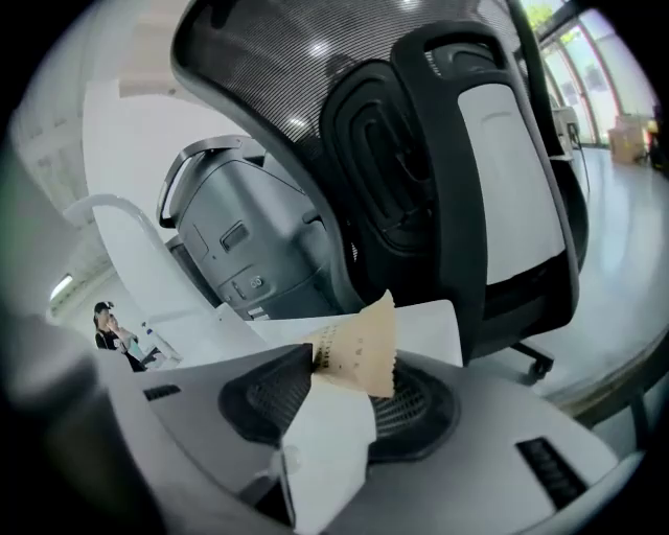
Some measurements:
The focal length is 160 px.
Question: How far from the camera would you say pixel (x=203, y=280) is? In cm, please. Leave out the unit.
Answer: 60.5

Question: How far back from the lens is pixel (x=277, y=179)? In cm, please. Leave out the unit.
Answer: 50.2

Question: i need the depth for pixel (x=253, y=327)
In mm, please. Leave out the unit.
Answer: 293

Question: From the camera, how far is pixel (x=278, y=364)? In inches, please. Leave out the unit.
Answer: 3.0

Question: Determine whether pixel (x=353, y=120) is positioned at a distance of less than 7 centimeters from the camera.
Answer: no

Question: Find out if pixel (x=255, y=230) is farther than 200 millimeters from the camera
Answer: yes

